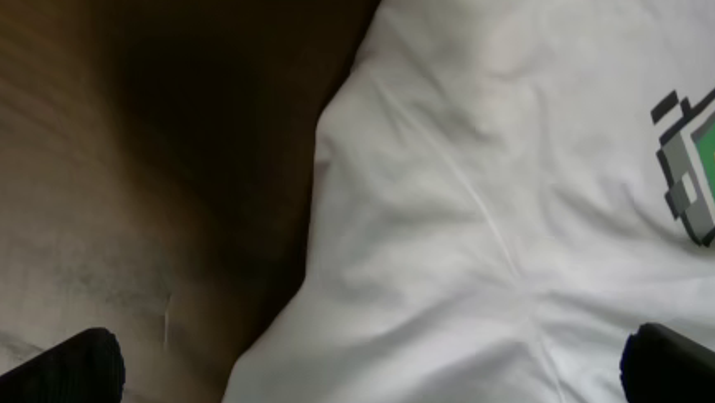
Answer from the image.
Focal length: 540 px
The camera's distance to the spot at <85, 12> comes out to 197 mm.
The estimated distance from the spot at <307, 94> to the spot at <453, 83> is 73 mm.
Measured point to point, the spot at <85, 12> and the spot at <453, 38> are 158 mm apart.
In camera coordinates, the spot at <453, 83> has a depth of 255 mm.
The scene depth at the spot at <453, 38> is 253 mm.
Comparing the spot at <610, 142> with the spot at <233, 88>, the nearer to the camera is the spot at <233, 88>.
